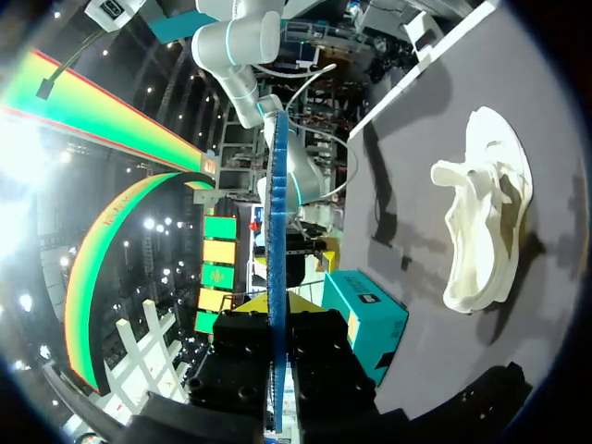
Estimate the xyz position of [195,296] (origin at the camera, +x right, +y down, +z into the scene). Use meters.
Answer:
(-3.584, 2.853, 6.464)

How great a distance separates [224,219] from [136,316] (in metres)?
4.58

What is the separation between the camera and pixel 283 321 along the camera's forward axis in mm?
76

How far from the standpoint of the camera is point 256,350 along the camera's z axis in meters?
0.07

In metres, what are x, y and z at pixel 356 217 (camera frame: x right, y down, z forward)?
(0.286, -0.016, 0.807)

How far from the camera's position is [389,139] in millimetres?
526

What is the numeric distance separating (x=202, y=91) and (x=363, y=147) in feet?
22.47

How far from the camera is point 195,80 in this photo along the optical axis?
4626 mm

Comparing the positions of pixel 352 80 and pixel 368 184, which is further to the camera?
pixel 352 80

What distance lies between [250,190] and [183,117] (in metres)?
4.55

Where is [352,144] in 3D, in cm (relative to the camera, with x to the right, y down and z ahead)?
(31.5, -38.3, 89.0)

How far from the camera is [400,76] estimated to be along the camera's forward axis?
130.3 cm

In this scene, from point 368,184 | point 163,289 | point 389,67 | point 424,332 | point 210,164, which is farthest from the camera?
point 210,164

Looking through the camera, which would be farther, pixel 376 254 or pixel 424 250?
pixel 376 254

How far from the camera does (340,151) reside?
2.77m

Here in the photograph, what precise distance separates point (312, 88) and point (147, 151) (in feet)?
12.70

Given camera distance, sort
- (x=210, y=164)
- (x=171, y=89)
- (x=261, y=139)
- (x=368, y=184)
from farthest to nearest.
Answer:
1. (x=210, y=164)
2. (x=171, y=89)
3. (x=261, y=139)
4. (x=368, y=184)

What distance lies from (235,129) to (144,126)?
9.922 feet

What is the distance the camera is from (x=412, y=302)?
372 mm

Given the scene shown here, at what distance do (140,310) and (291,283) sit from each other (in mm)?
5958

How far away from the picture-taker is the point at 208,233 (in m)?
6.81

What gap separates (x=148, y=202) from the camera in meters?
4.33

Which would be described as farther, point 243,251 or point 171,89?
point 243,251
